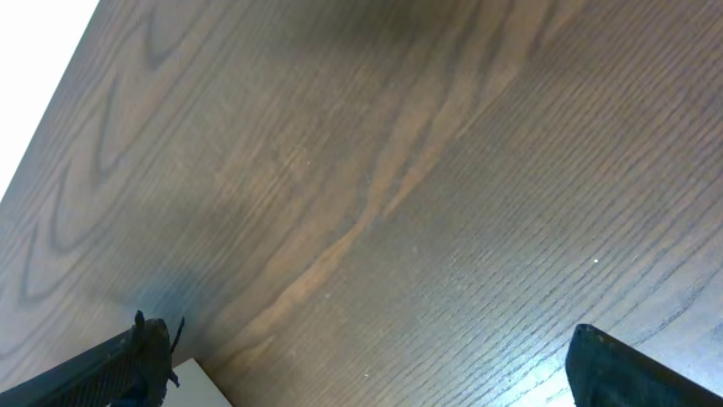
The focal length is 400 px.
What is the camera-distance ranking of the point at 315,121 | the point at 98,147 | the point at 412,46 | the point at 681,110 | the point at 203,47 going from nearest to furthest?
the point at 681,110
the point at 412,46
the point at 315,121
the point at 203,47
the point at 98,147

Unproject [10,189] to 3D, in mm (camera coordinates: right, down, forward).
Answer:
(-406, -16, 467)

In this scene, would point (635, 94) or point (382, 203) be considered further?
point (382, 203)

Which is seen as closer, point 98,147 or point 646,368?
point 646,368

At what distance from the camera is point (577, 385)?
0.296 feet

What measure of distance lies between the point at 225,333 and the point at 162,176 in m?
0.155

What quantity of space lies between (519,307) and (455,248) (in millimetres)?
56

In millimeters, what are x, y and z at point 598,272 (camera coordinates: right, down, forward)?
(145, 42, 240)

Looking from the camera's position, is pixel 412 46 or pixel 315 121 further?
pixel 315 121

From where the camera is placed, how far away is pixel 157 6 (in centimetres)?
36.2

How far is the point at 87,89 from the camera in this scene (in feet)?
1.331

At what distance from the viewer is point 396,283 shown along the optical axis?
0.958 feet

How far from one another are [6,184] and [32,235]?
70 millimetres

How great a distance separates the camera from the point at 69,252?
1.425ft

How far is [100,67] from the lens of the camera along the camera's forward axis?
395mm

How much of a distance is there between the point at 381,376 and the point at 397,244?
0.103 meters

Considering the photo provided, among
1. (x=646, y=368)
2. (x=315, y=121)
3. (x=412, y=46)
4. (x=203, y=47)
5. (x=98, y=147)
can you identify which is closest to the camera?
(x=646, y=368)

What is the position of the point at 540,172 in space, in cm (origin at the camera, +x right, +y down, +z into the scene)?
(11.3, -1.9, 25.0)

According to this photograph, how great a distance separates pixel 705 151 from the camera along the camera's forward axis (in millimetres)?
216

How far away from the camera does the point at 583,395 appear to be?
8.8 cm

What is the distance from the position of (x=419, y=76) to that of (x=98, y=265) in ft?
1.233

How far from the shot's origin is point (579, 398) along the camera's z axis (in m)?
0.090

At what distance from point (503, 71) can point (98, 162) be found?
1.278ft
